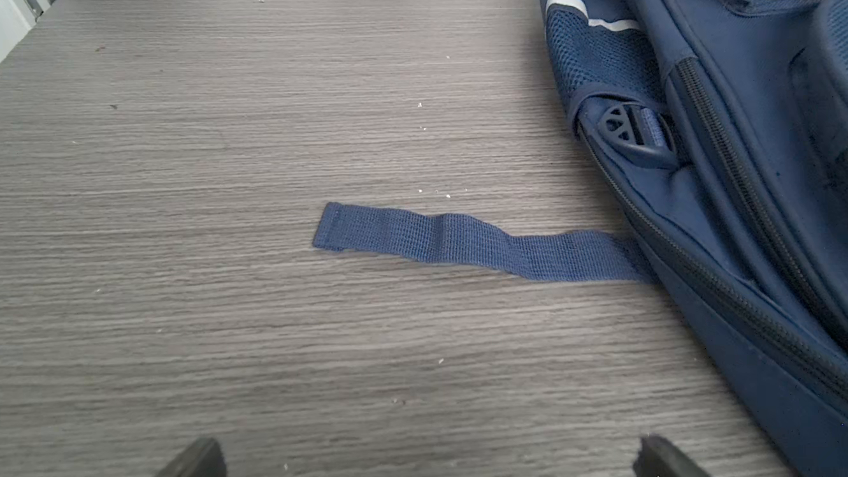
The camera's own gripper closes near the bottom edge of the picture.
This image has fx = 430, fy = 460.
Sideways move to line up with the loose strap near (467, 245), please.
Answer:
2.3 cm to the right
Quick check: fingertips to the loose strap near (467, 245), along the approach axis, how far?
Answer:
Approx. 11.1 cm
